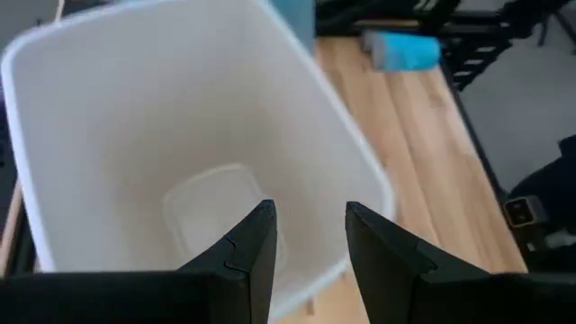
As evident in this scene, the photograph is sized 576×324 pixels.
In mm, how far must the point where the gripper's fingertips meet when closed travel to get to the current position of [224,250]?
49

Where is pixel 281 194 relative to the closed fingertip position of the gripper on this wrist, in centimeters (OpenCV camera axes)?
(-2.2, 2.0, 27.7)

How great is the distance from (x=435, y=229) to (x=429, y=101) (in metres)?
0.266

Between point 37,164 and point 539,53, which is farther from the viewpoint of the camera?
point 539,53

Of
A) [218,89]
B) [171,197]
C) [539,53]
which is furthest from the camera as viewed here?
[539,53]

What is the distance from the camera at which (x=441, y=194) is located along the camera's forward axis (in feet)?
1.662

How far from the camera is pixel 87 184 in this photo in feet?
0.792

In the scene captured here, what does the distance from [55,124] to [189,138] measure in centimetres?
15.5

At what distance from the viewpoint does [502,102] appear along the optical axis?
1.704 meters

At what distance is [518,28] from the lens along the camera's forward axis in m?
0.698

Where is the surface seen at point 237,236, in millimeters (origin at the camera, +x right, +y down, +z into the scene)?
(-14, 18, 74)

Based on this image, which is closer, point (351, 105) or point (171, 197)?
point (171, 197)

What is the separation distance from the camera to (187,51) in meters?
0.270

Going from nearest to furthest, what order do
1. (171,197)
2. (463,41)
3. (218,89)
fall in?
(218,89) < (171,197) < (463,41)

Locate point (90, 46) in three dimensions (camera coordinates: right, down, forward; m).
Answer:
(-0.151, -0.090, 0.218)

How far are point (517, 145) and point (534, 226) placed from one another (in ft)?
4.665

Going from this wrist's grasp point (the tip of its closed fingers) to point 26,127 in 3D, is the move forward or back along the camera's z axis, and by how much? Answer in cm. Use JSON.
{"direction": "forward", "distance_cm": 7.2}

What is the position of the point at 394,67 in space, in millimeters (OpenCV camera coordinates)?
(218, -203, 608)

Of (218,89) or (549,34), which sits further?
(549,34)

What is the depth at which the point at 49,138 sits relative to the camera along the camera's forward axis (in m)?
0.203

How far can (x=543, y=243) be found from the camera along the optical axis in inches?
18.12

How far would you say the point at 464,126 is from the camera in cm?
57.7

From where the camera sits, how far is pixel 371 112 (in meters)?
0.559

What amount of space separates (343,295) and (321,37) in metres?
0.506

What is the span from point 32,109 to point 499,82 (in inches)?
86.31

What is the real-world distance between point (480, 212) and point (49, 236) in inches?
22.73

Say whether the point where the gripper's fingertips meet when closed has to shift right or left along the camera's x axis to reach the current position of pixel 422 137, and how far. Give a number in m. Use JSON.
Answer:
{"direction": "right", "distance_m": 0.240}
